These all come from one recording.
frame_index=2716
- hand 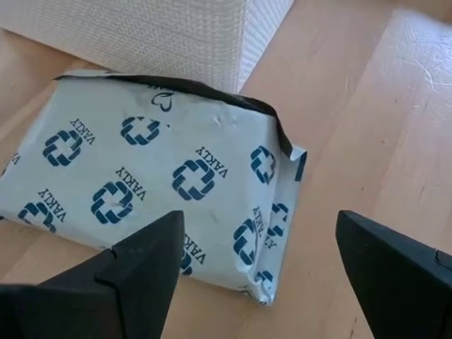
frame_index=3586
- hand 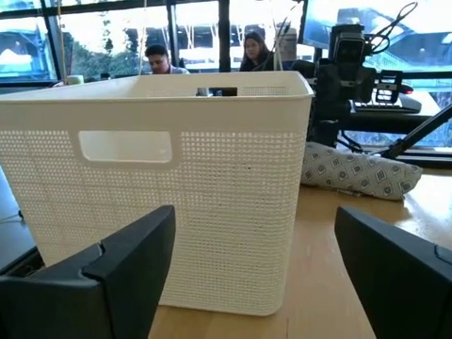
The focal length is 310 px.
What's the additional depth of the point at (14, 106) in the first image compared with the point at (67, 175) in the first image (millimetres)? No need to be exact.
77 millimetres.
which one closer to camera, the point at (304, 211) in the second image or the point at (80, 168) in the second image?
The point at (80, 168) in the second image.
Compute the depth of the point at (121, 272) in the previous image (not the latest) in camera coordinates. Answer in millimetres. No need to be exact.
63 millimetres.
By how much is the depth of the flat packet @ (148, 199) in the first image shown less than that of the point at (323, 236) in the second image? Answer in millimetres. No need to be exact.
271 millimetres.
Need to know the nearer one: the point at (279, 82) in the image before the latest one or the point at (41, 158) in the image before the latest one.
The point at (41, 158) in the image before the latest one.
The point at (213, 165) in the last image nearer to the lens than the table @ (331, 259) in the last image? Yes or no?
Yes.
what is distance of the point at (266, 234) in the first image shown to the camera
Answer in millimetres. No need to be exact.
187 millimetres.
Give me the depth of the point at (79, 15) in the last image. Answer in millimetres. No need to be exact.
3336 millimetres.
